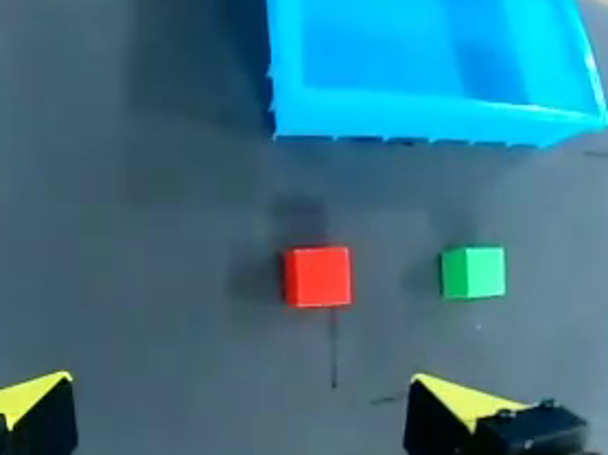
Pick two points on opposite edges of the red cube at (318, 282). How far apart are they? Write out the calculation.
Real span ≈ 3.2 cm
Edge pixels: (318, 246), (318, 307)
Span in the image = 307 − 246 = 61 px
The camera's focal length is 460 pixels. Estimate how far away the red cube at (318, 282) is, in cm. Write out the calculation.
Depth = focal length × real span ÷ span in the image = 460 × 3.2 ÷ 61 = 24.1 cm
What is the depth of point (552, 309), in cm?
27.5
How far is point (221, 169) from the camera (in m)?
0.268
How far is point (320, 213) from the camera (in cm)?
26.9
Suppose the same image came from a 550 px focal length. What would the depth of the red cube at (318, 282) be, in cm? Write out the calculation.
Depth = focal length × real span ÷ span in the image = 550 × 3.2 ÷ 61 = 28.9 cm
